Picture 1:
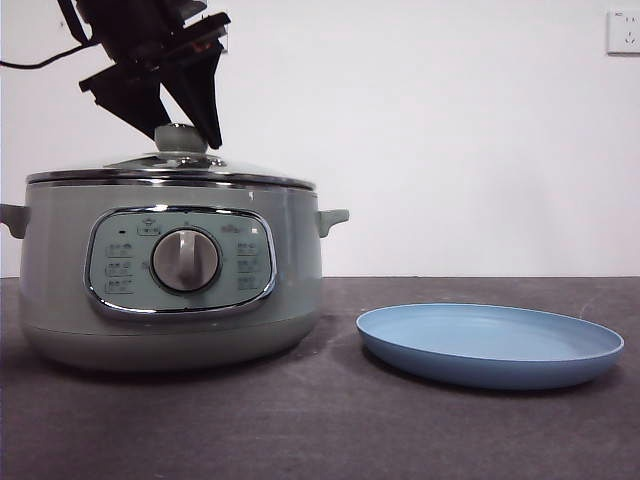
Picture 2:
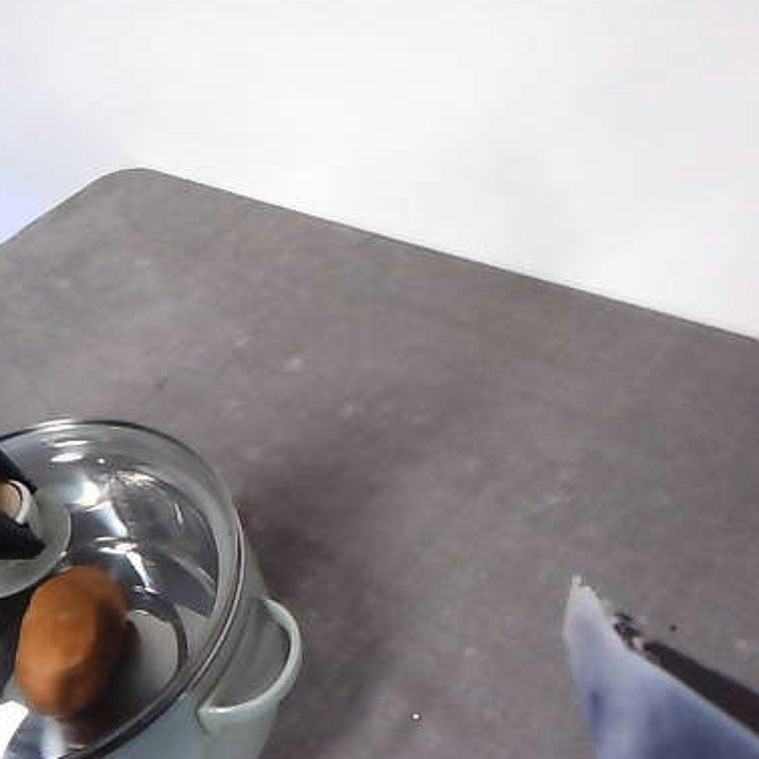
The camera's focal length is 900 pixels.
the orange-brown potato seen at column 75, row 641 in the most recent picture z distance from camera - 51 cm
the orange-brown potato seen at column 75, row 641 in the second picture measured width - 7 cm
